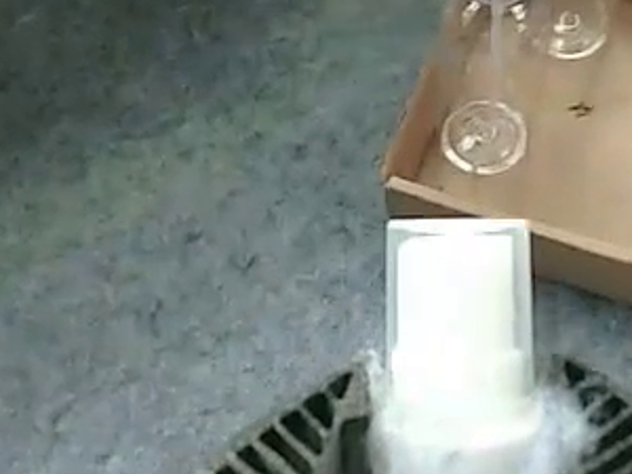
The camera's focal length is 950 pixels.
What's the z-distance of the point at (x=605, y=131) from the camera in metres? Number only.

0.399

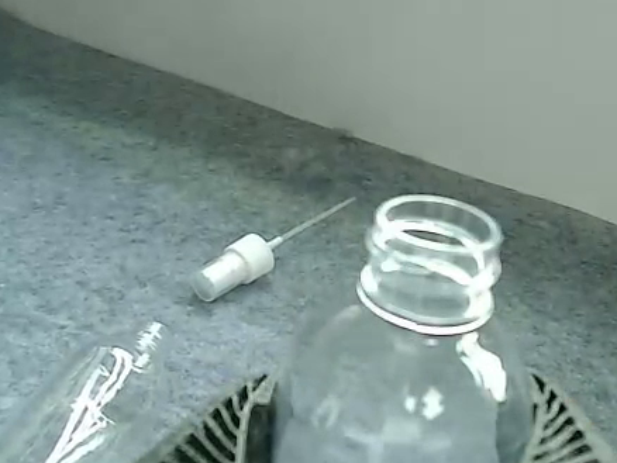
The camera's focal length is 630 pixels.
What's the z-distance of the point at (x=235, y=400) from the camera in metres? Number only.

0.106

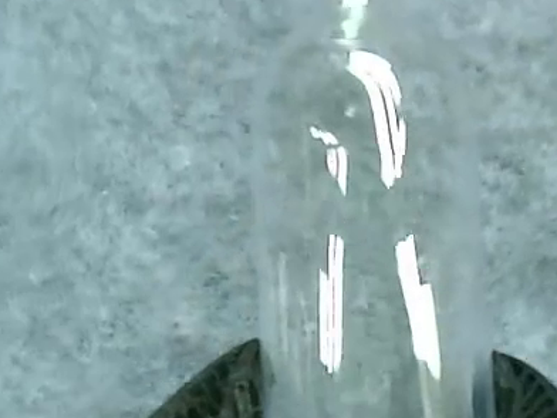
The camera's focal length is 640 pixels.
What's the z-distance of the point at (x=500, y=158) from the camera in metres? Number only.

0.135

